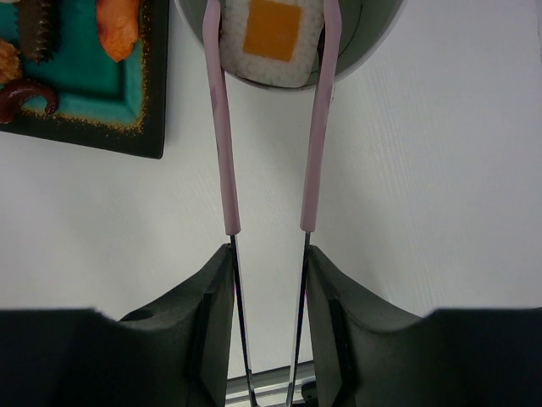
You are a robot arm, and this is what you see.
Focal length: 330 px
In which lateral direction, left or right, does the food at (x=115, y=14) sit relative to the gripper?
Answer:
left
